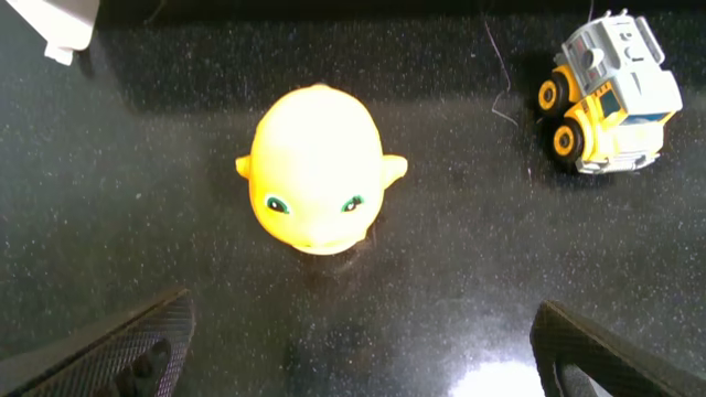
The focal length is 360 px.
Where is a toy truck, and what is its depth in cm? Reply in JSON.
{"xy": [611, 92], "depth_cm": 23.6}
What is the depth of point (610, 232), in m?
0.267
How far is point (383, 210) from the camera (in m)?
0.271
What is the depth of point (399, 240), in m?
0.263
